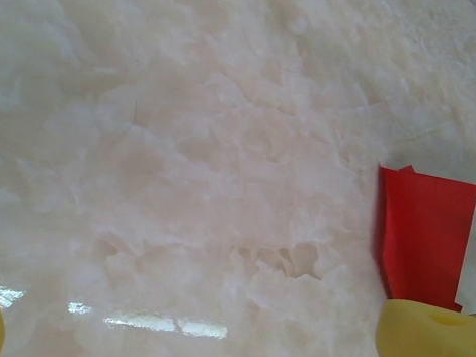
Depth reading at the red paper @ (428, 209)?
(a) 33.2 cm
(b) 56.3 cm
(a) 33.2 cm
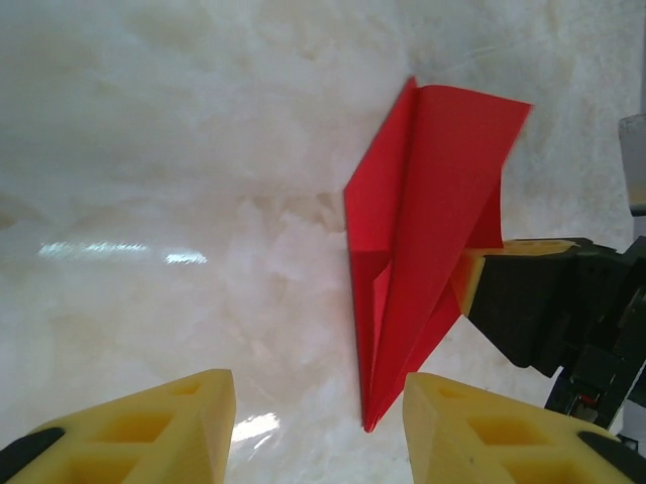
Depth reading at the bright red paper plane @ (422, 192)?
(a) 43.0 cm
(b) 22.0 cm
(b) 22.0 cm
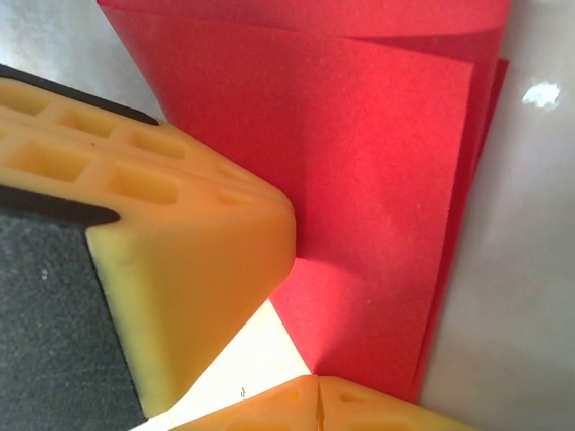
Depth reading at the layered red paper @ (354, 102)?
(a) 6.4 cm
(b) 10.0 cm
(a) 6.4 cm
